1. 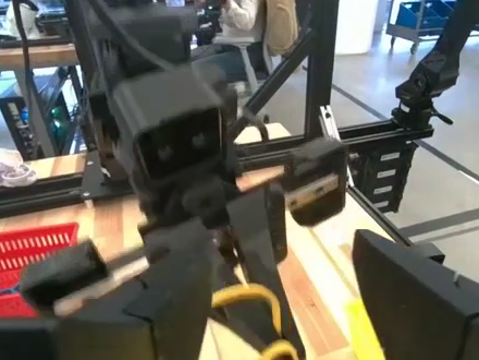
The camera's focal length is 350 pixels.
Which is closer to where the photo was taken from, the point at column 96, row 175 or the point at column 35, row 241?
the point at column 35, row 241
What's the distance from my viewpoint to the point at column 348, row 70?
376.4 centimetres
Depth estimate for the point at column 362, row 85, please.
334.2 centimetres
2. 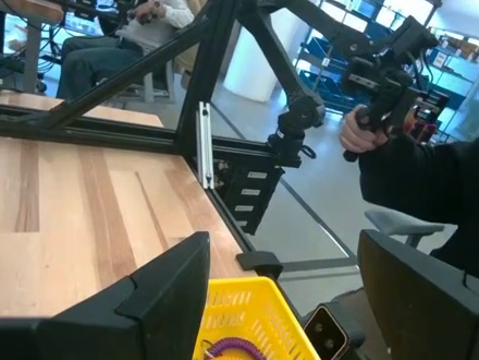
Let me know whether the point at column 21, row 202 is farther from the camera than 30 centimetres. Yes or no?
yes
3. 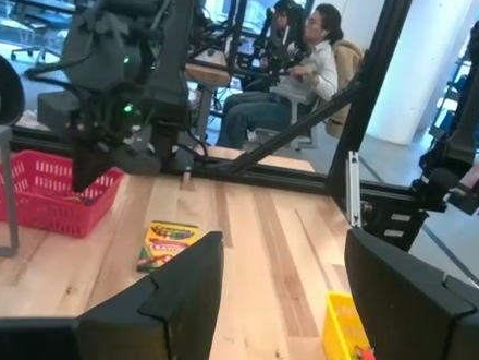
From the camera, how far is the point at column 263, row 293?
44.2 centimetres
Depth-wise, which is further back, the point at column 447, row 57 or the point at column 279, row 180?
the point at column 447, row 57
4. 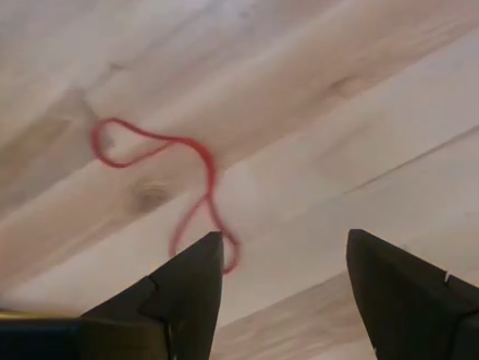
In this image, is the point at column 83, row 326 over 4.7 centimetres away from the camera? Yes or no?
no
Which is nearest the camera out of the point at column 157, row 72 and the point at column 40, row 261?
the point at column 157, row 72
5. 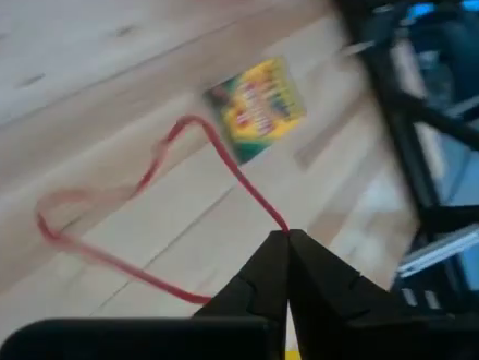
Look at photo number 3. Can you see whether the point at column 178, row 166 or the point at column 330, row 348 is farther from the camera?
the point at column 178, row 166
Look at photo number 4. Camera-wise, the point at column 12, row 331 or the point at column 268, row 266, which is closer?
the point at column 12, row 331
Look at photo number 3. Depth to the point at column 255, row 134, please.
245.5 centimetres
